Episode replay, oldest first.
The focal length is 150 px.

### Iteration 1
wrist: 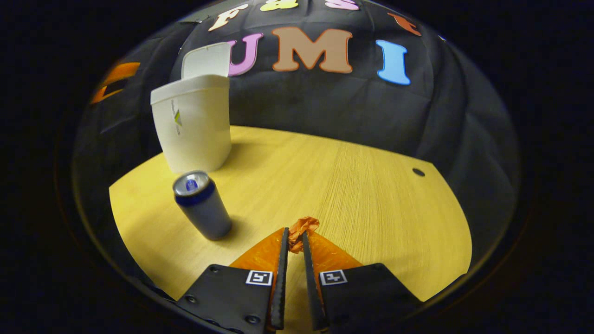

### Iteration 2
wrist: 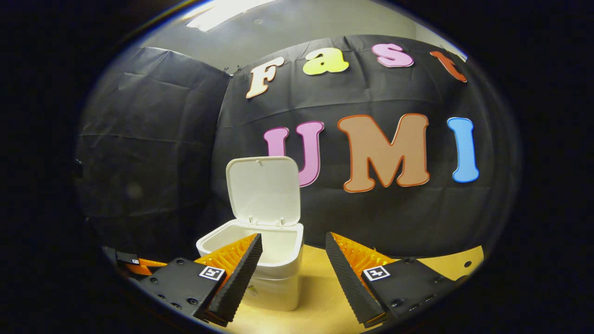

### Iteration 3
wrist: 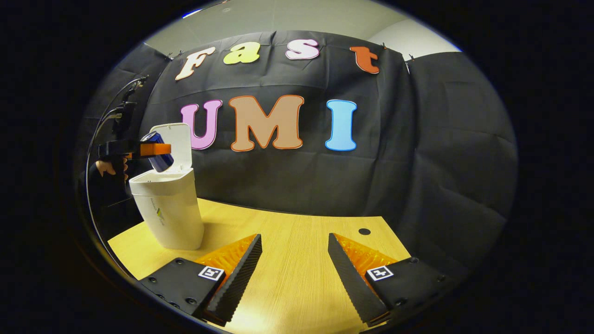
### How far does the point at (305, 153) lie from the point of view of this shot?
67.6 cm

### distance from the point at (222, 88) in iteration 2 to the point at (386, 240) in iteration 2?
153.4 cm

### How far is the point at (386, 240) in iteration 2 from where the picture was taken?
46.8 cm

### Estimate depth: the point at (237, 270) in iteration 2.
8.0 cm

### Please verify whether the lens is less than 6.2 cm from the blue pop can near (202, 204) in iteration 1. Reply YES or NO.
NO

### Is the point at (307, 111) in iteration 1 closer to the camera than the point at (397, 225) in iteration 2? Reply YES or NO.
NO

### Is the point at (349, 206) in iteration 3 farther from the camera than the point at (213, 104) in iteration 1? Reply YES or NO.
YES

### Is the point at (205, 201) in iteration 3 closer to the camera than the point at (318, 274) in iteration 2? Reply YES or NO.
NO

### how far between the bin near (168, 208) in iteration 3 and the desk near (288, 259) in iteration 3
36.7 cm

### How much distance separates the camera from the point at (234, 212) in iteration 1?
24.0 cm

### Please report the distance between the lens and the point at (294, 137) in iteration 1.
56.6 cm

